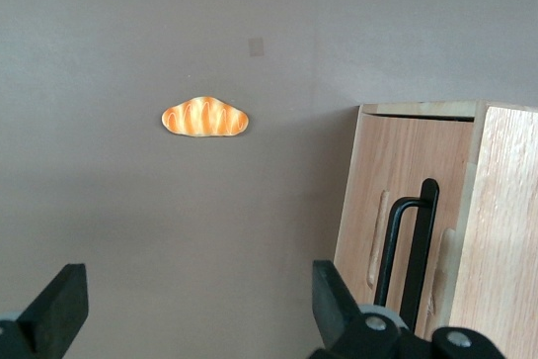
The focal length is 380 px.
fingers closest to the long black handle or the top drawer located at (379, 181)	The long black handle.
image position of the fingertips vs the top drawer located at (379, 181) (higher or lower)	Lower.
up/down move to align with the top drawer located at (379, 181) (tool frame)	7.2 cm down.
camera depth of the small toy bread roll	59.2 cm.
